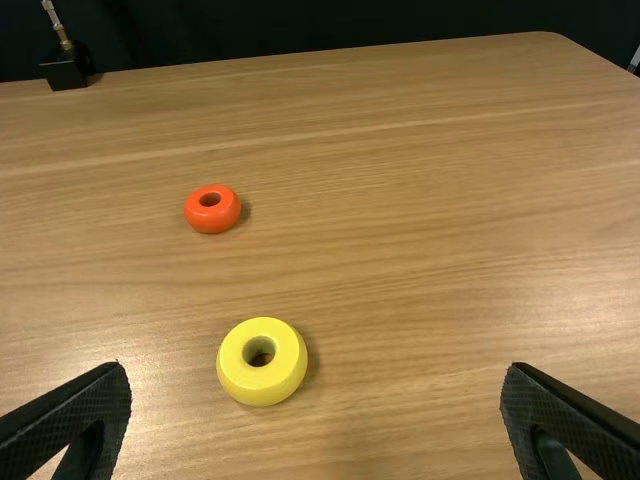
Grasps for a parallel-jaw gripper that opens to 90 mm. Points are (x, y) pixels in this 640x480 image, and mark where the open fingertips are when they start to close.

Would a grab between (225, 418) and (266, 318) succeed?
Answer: Yes

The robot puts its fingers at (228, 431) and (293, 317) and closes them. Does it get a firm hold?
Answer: Yes

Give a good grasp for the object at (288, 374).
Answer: [[201, 390], [324, 349]]

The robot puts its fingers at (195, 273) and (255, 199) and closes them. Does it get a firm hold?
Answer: No

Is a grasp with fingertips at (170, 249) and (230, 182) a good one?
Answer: Yes

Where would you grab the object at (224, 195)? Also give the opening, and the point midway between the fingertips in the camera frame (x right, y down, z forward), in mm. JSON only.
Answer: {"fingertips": [[173, 225], [254, 204]], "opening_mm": 65, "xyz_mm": [-79, -21, 310]}

